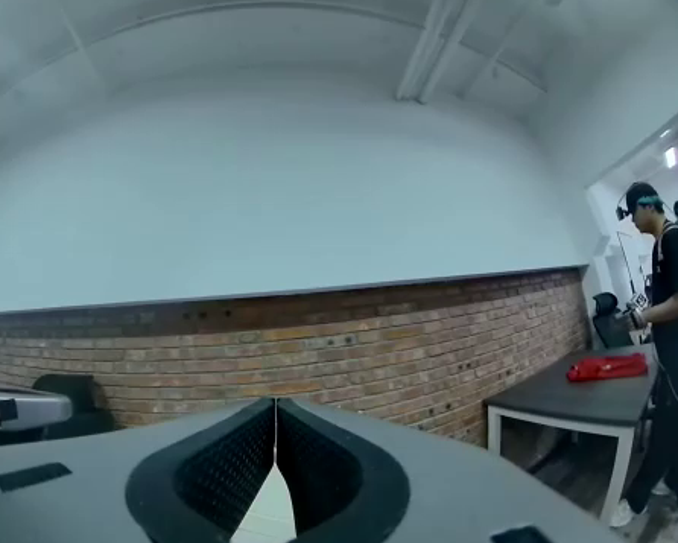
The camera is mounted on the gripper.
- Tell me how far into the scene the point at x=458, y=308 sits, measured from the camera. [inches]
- Maybe 49.8 in.
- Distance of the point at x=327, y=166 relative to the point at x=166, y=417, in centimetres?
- Straight line: 142.4 cm.
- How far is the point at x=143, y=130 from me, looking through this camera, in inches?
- I'd say 36.7 in.
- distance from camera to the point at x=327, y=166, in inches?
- Roughly 44.8 in.
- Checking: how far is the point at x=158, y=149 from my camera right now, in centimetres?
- It's 92.2 cm away.
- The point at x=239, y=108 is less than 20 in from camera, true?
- No
